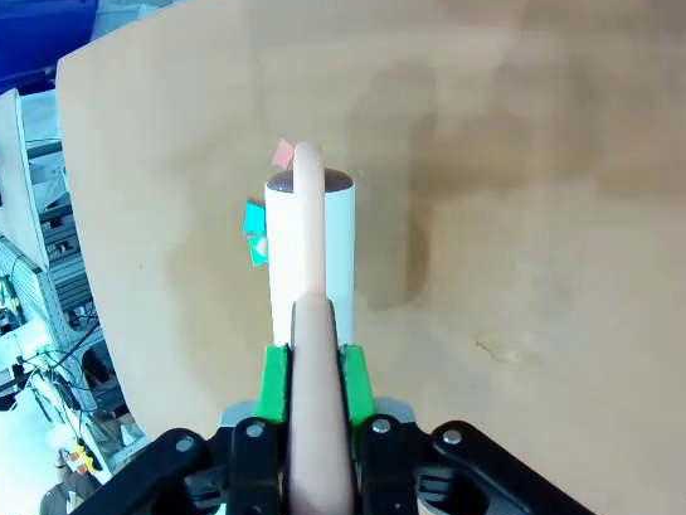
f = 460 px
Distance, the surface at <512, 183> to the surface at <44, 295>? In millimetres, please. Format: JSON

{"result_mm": 1504}

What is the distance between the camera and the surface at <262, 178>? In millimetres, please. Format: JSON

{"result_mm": 310}

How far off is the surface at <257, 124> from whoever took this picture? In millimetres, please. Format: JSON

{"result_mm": 297}

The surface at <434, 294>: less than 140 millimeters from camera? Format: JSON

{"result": false}

